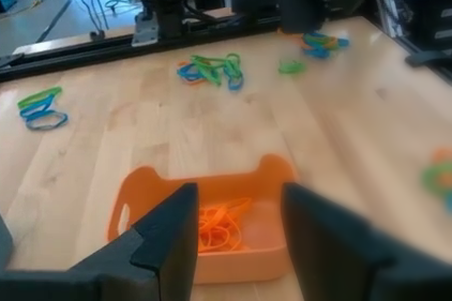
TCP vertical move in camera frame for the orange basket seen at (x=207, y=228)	down
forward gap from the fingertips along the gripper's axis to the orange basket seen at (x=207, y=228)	167 millimeters
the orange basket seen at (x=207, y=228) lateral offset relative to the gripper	13 millimeters to the left
